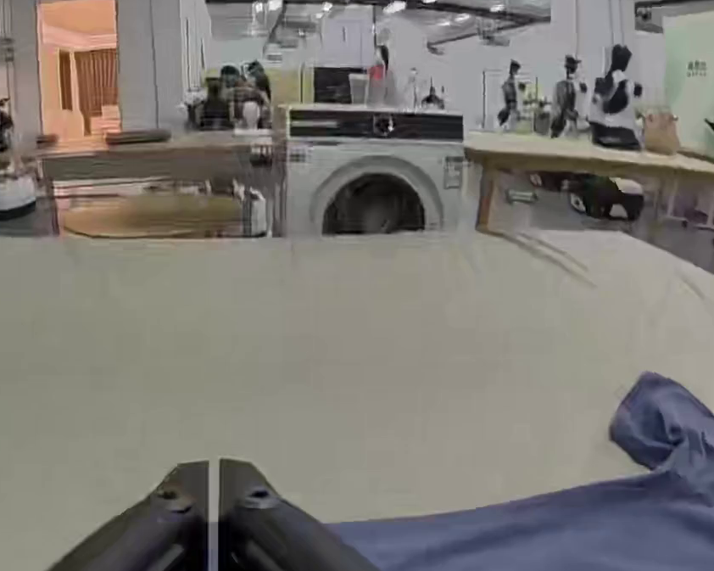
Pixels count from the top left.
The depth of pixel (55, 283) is 26.7 inches.
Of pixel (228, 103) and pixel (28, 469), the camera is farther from pixel (228, 103).
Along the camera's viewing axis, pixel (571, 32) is 225.9 inches out.
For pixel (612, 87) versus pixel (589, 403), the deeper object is pixel (612, 87).
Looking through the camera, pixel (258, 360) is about 21.7 inches away.
